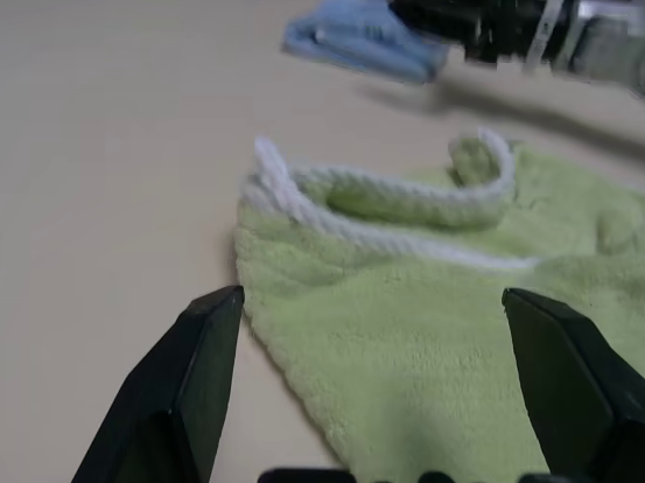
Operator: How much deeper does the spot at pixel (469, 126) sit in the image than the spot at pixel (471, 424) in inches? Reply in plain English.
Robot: Estimated 8.8 inches.
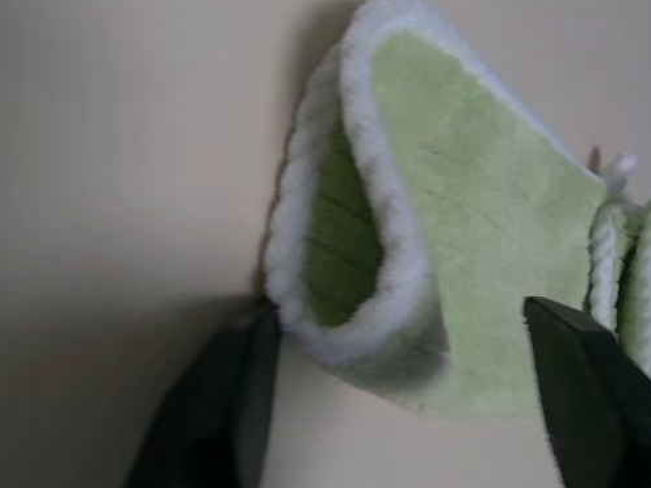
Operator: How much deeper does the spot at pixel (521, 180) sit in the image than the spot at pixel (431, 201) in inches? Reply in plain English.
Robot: Estimated 1.5 inches.
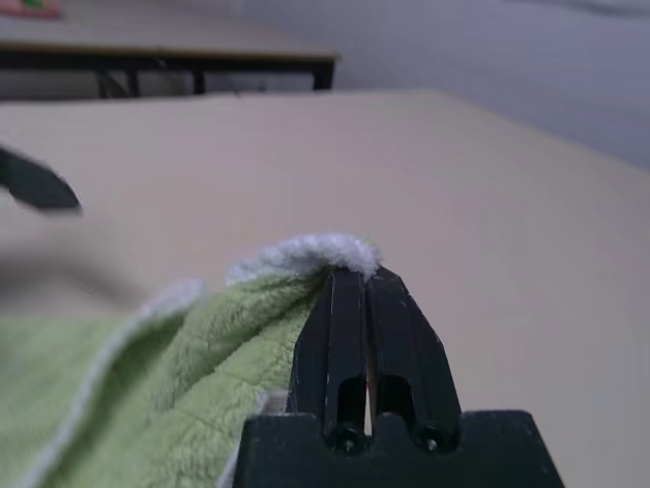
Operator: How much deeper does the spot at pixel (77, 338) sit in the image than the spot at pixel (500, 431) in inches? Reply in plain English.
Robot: Estimated 7.0 inches.
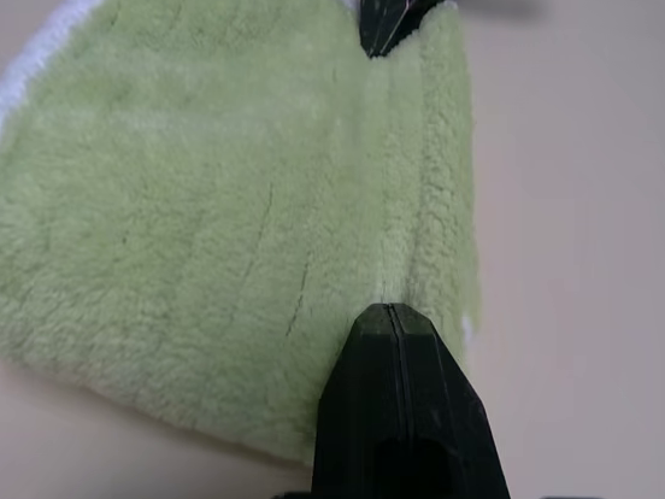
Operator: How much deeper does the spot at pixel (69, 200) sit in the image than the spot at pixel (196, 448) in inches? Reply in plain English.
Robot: Estimated 1.0 inches.
